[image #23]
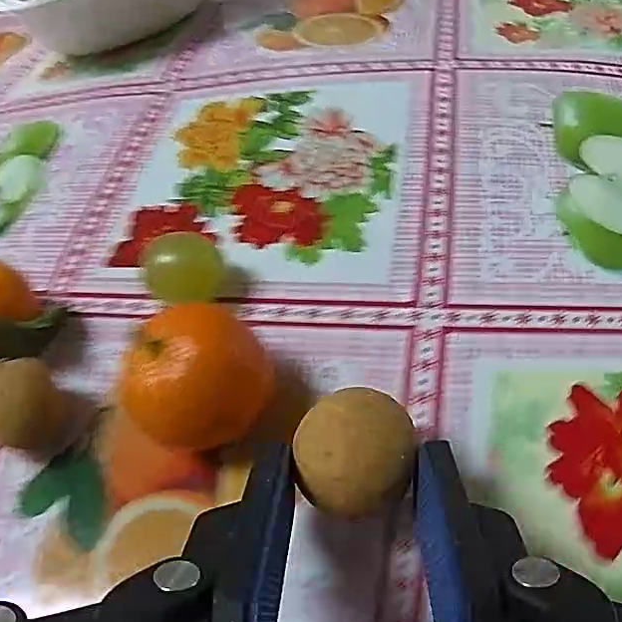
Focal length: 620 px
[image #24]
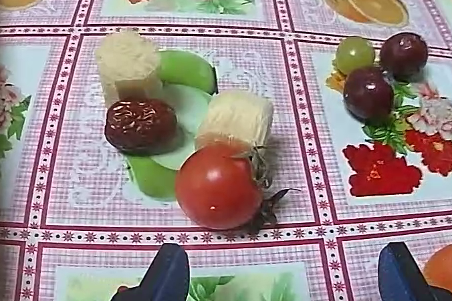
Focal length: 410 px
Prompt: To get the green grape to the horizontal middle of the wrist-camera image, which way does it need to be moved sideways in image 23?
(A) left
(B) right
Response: (B)

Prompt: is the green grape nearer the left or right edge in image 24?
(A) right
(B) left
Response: (A)

